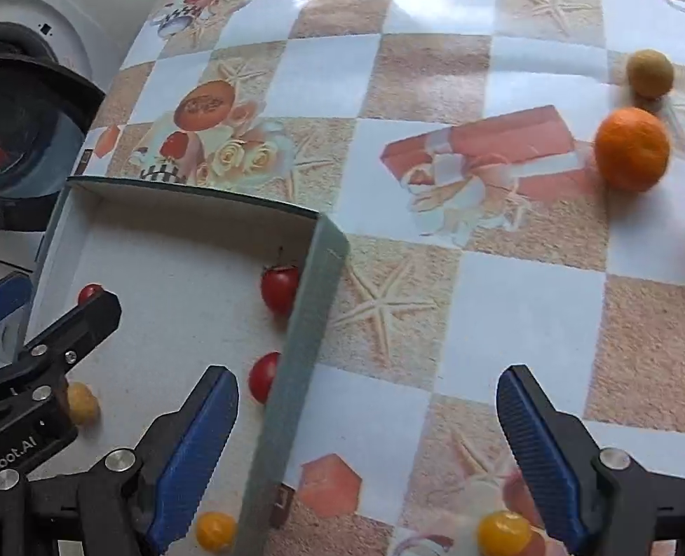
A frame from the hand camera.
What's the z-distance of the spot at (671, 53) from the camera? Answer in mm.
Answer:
The spot at (671, 53) sits about 164 millimeters away.
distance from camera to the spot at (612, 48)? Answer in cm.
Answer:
Looks like 17.8 centimeters.
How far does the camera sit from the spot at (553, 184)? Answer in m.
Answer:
Somewhere near 0.177 meters.
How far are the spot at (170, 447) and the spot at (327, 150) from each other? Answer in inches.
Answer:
About 7.0 inches.
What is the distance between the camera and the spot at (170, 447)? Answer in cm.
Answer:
The depth is 8.0 centimeters.
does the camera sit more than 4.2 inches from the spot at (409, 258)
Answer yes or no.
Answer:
Yes.
